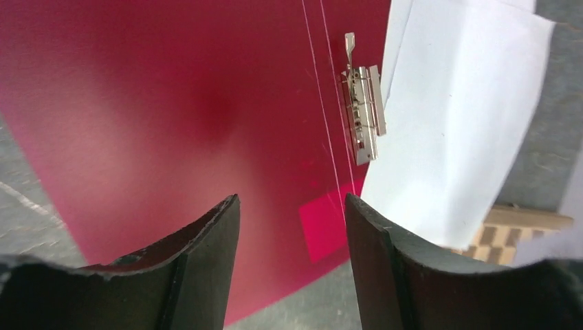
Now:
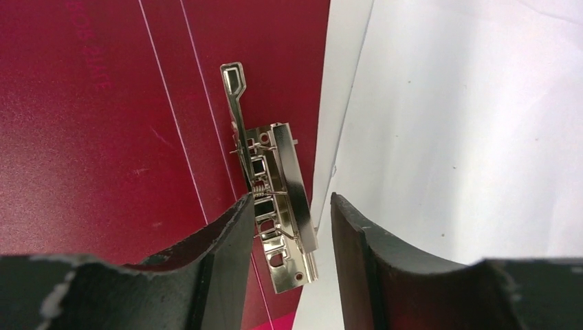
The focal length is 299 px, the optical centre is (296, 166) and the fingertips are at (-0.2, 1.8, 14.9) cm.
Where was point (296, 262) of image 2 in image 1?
[368, 147]
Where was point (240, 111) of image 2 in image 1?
[351, 57]
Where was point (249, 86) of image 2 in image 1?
[355, 45]
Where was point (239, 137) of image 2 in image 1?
[349, 71]
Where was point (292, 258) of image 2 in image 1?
[368, 143]
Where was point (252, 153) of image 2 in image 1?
[354, 82]
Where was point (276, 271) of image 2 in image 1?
[358, 151]
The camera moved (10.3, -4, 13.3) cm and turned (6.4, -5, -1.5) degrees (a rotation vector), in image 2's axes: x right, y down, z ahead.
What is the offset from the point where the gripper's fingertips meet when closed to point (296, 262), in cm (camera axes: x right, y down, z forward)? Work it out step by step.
Same point in image 1: (368, 147)
Lens distortion: small
Corrected for the turn = (368, 147) rotated by (-6.4, 5, 1.5) degrees = (396, 183)
Shift in x = 396 − 296 = 100 px
Pixels from centre = 396 − 296 = 100 px
Depth = (focal length × move right − pixels from centre × move ahead) ÷ shift = (299 × 10.3 − 100 × 13.3) ÷ 100 = (3079.7 − 1330) ÷ 100 = 1749.7 ÷ 100 = 17.5 cm
Right of the camera = (x − centre x) × depth ÷ focal length = (296 − 296) × 17.5 ÷ 299 = 0.0 cm
Down from the camera = (y − centre y) × depth ÷ focal length = (262 − 166) × 17.5 ÷ 299 = 5.6 cm
From the fingertips = (right, down, depth) − fingertips = (0.0, 5.6, 17.5) − (-0.2, 1.8, 14.9) = (0.2, 3.8, 2.6) cm
Between the fingers? no
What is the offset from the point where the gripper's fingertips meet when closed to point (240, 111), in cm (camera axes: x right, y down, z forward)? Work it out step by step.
Same point in image 1: (351, 57)
Lens distortion: small
Corrected for the turn = (351, 57) rotated by (-6.4, 5, 1.5) degrees = (379, 94)
Shift in x = 379 − 240 = 139 px
Pixels from centre = 379 − 296 = 83 px
Depth = (focal length × move right − pixels from centre × move ahead) ÷ shift = (299 × 10.3 − 83 × 13.3) ÷ 139 = (3079.7 − 1103.9) ÷ 139 = 1975.8 ÷ 139 = 14.2 cm
Right of the camera = (x − centre x) × depth ÷ focal length = (240 − 296) × 14.2 ÷ 299 = -2.7 cm
Down from the camera = (y − centre y) × depth ÷ focal length = (111 − 166) × 14.2 ÷ 299 = -2.6 cm
From the fingertips = (right, down, depth) − fingertips = (-2.7, -2.6, 14.2) − (-0.2, 1.8, 14.9) = (-2.5, -4.4, -0.7) cm
Between the fingers? no
